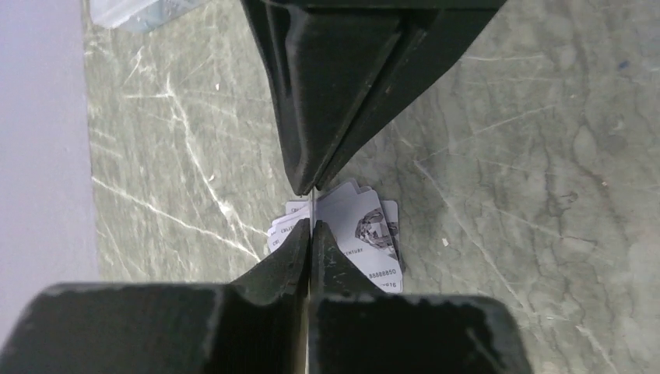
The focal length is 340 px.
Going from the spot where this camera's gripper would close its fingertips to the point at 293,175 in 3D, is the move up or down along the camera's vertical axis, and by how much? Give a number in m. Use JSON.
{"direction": "up", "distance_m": 0.022}

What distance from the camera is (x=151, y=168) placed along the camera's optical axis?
350mm

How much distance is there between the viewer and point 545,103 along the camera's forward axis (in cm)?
15.0

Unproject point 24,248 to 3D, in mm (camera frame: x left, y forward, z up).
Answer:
(348, 380, -68)

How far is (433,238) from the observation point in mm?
183

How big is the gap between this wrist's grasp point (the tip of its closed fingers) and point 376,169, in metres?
0.068

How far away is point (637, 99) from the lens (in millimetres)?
132

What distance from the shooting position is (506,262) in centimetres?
16.3

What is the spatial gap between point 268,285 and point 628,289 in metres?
0.151

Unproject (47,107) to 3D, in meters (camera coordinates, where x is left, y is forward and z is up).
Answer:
(0.342, 0.403, 0.098)

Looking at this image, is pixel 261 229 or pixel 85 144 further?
pixel 85 144

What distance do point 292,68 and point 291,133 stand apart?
0.045m

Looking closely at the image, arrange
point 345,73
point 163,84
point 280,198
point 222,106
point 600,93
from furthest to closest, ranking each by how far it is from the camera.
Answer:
point 163,84 > point 222,106 > point 280,198 > point 600,93 > point 345,73

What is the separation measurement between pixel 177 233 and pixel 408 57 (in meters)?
0.309

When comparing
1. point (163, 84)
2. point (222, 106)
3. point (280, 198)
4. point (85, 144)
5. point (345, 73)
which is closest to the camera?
point (345, 73)

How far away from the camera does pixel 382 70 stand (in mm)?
83

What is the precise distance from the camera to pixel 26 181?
0.384 meters

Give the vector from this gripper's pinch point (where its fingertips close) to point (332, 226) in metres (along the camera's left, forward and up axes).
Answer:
(-0.008, 0.065, -0.006)

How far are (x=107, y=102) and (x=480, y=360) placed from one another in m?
0.482

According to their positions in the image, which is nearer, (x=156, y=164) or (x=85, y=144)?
(x=156, y=164)

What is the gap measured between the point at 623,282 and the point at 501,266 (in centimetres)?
4.5

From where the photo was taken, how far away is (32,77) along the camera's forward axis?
392mm

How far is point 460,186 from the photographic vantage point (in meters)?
0.173

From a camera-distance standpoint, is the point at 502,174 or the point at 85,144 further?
the point at 85,144

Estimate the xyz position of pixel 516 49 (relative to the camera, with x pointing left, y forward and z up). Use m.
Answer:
(-0.088, 0.156, 0.065)

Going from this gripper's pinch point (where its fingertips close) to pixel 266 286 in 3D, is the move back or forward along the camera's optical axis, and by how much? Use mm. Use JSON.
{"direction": "back", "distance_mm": 72}

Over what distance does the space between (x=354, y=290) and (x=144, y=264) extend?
36.5cm
